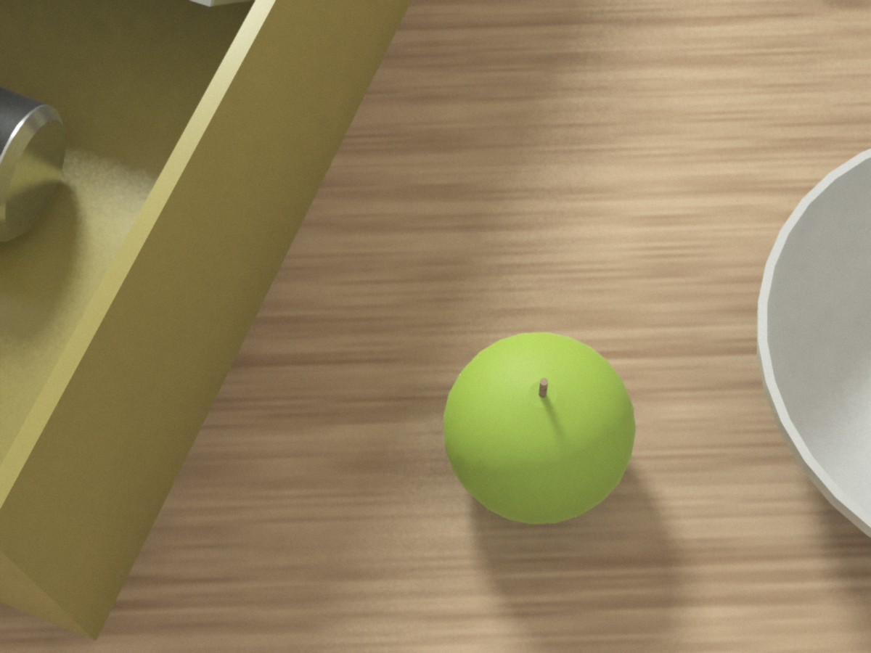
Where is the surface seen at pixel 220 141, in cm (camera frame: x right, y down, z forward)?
(-6.6, -5.7, 43.7)

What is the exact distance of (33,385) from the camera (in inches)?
20.33

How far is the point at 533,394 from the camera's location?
17.73 inches

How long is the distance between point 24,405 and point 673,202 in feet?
0.826

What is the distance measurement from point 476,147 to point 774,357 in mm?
146

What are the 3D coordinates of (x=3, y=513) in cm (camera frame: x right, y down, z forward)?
(-11.4, 4.9, 37.7)

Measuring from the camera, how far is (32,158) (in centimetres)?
51.3

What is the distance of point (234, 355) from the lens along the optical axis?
52.1 cm

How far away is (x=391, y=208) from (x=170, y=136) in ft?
0.303

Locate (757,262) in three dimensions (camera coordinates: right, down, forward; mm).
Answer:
(120, -24, 534)

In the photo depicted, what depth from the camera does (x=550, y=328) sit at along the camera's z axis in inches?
20.65

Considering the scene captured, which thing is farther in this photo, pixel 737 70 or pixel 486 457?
pixel 737 70

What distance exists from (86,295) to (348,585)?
0.148m

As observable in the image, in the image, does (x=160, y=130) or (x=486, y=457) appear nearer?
(x=486, y=457)

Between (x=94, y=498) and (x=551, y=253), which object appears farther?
(x=551, y=253)

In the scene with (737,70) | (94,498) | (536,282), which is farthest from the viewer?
(737,70)

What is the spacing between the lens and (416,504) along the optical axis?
1.631 feet

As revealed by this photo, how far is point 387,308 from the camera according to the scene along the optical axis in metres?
0.530

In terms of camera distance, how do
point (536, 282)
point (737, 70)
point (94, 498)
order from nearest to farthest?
point (94, 498) < point (536, 282) < point (737, 70)

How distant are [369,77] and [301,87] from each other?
0.079 m

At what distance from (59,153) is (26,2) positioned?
9.1 cm

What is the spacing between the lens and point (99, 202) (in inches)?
21.59

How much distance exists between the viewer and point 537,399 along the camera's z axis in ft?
1.475
